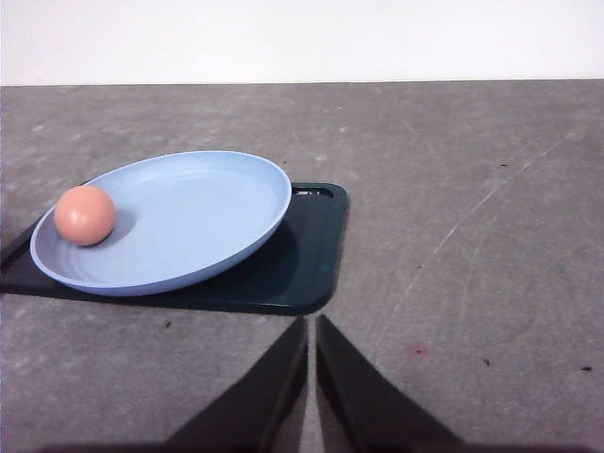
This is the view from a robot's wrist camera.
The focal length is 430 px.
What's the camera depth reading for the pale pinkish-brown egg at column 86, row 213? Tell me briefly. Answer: Maybe 32 centimetres.
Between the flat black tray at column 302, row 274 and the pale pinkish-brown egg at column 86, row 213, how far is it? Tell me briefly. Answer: Somewhere around 17 centimetres.
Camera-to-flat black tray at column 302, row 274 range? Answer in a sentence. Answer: The camera is 30 centimetres from the flat black tray at column 302, row 274.
